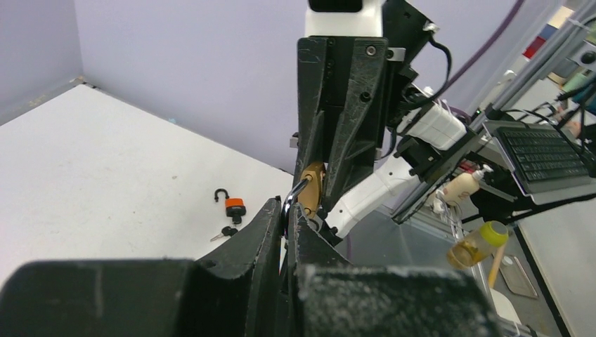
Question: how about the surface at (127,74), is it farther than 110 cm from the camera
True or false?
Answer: false

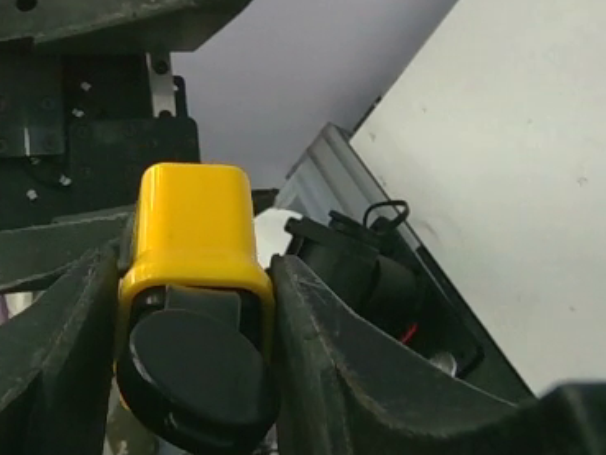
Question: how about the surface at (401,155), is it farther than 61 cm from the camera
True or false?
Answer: true

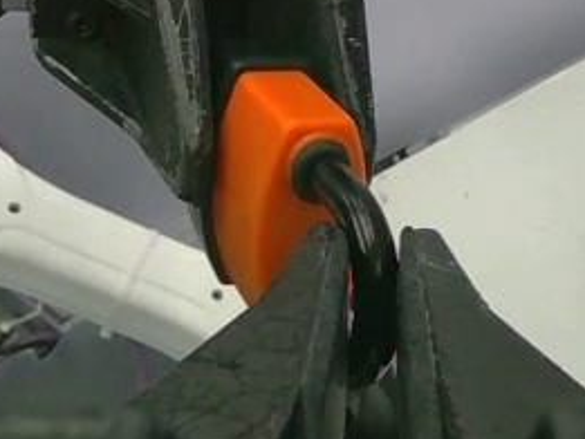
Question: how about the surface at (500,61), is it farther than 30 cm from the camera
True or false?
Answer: true

